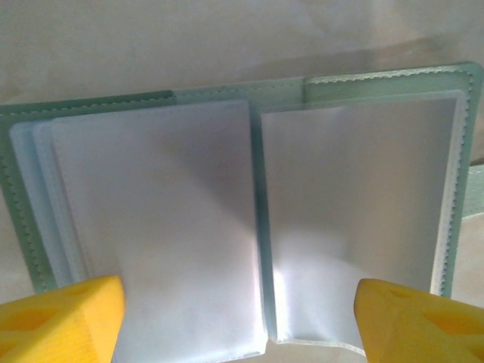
Query: From the fingertips, how would one move along the gripper's axes to arrive at the green cover at x=310, y=92?
(a) 2.4 centimetres to the right, 5.5 centimetres up and 3.7 centimetres forward
(b) 2.4 centimetres to the left, 5.5 centimetres up and 3.7 centimetres forward
(c) 2.4 centimetres to the right, 5.5 centimetres down and 3.7 centimetres forward
(d) 2.4 centimetres to the left, 5.5 centimetres down and 3.7 centimetres forward
Result: (a)
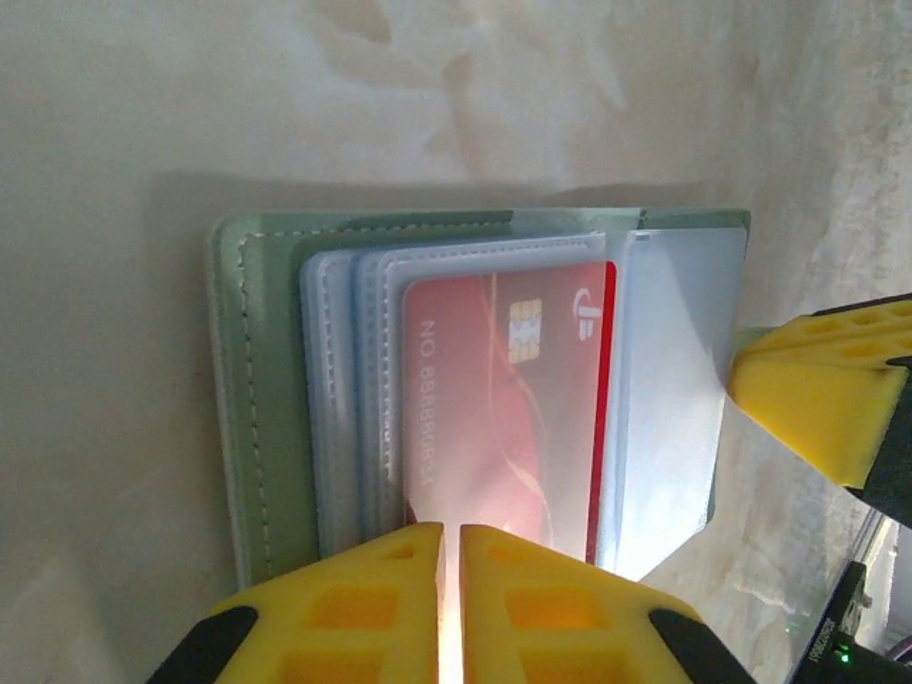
Query: From the fingertips, how would one move along the gripper's axes to arrive at the red card?
(a) 0.9 centimetres to the right, 2.9 centimetres up and 1.7 centimetres forward
(b) 0.9 centimetres to the right, 2.9 centimetres down and 1.7 centimetres forward
Result: (a)
